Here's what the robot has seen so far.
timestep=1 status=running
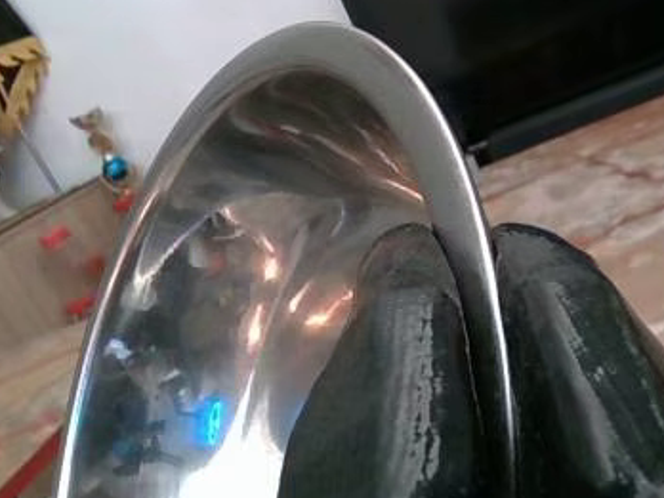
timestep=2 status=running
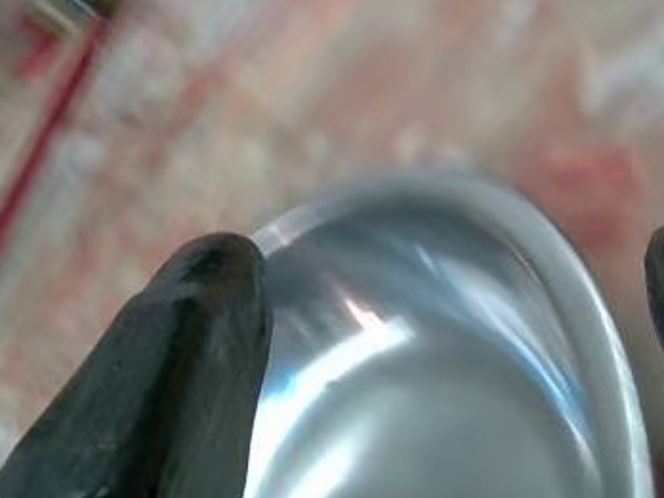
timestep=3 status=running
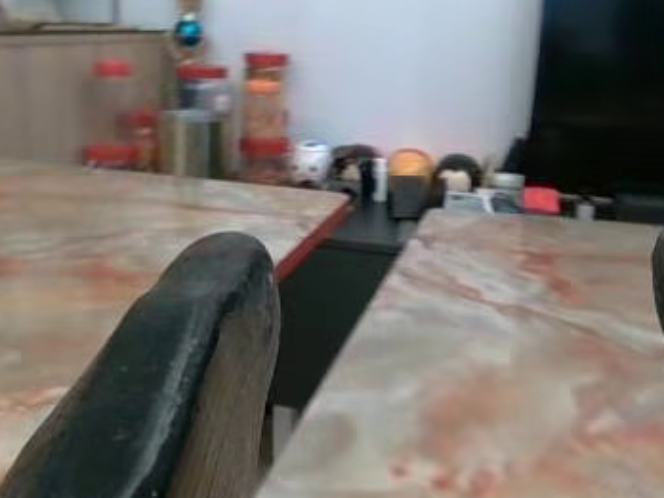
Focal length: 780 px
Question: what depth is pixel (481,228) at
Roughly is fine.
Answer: 35 in.

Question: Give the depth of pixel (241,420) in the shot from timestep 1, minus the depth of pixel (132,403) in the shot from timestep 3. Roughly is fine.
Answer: 6 in.

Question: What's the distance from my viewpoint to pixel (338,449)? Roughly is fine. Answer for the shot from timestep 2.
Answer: 8 in.

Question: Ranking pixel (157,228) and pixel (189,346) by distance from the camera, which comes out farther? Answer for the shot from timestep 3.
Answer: Pixel (157,228).

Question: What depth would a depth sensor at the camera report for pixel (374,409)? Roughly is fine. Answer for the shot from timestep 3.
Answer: 18 in.

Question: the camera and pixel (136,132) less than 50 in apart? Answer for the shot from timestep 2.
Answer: Yes.

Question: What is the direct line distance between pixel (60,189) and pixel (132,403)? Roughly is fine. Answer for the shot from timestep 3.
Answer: 39 in.

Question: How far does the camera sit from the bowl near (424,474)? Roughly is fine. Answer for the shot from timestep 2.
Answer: 7 in.

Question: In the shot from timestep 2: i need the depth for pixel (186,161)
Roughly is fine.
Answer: 17 in.

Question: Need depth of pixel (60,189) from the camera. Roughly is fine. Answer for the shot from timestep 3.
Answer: 39 in.

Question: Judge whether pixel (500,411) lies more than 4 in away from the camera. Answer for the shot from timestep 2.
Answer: Yes.

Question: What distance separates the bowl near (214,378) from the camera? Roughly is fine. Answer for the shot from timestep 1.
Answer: 8 in.

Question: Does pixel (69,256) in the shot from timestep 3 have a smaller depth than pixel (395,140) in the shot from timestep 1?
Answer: No.

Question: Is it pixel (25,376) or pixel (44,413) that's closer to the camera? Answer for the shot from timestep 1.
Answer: Pixel (44,413).

